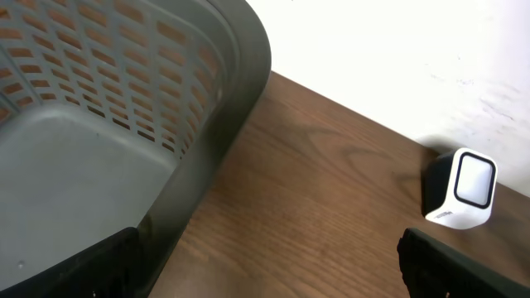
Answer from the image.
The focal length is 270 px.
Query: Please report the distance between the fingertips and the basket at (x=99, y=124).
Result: 370 mm
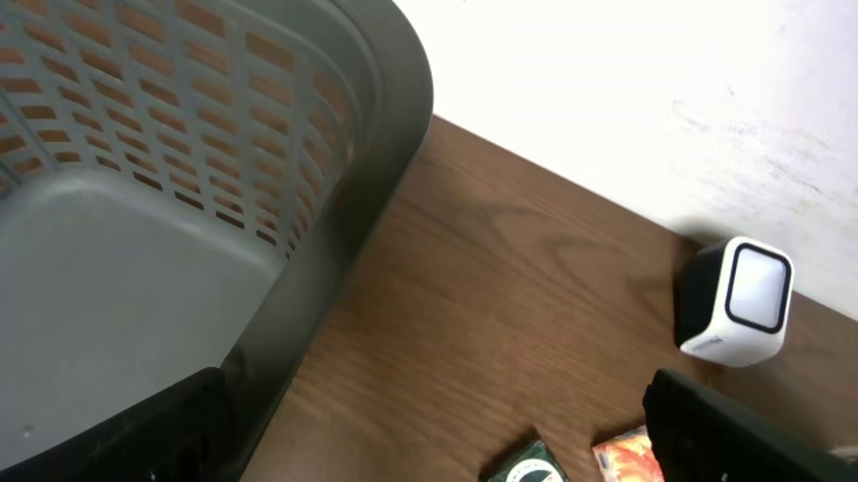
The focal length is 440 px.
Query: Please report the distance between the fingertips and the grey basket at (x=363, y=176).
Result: 76 mm
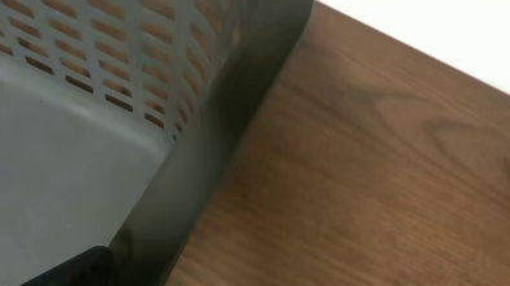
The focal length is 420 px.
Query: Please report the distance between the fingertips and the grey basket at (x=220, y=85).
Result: 69 mm
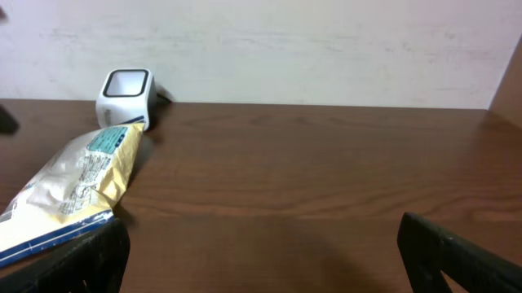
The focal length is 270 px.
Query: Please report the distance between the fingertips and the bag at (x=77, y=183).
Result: 298 mm
